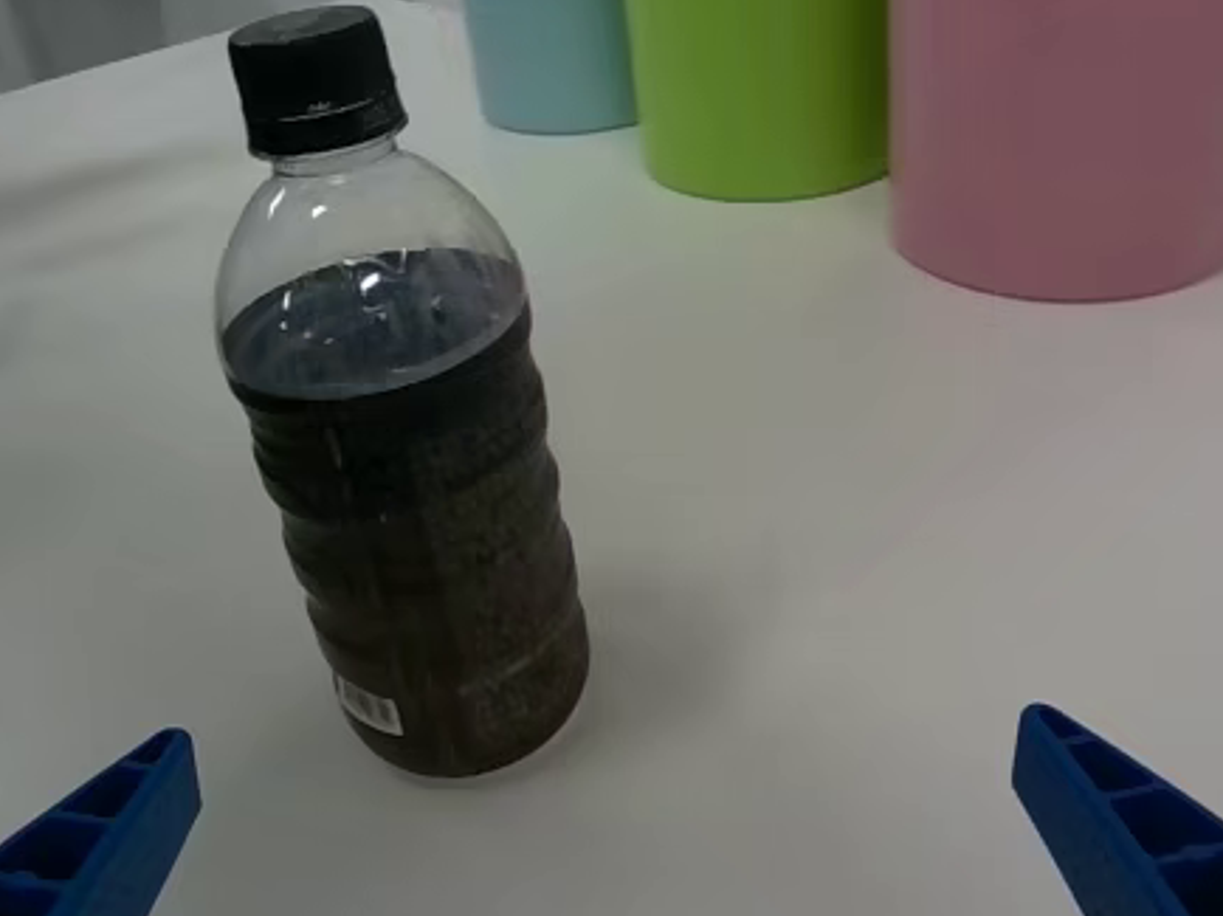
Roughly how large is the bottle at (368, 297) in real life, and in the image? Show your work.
True size ≈ 18.4 cm
Opposite edges: (317, 9), (454, 777)
Apparent size = sqrt((454 - 317)^2 + (777 - 9)^2) = 780 px
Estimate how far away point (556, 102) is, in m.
0.69
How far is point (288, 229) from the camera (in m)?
0.22
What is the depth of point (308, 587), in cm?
26.2
